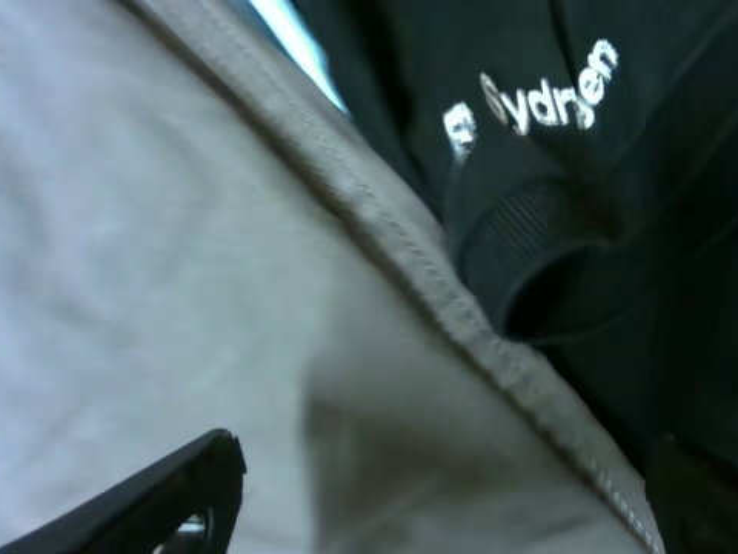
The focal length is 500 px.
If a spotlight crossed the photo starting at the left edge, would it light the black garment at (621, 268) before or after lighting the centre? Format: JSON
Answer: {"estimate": "after"}
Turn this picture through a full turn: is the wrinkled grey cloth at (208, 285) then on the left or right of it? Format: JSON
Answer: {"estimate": "left"}
